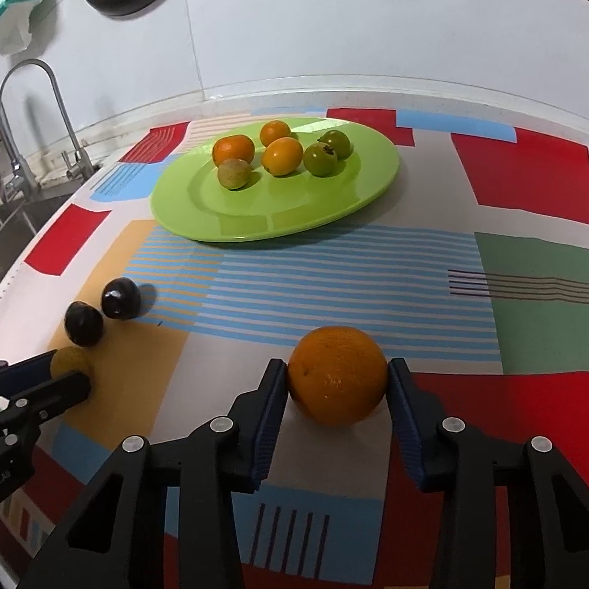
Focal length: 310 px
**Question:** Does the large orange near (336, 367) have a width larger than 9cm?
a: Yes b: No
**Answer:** b

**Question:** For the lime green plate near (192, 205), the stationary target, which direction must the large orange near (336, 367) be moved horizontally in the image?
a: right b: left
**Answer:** b

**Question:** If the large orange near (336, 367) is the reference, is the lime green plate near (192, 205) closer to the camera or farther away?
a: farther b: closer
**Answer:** a

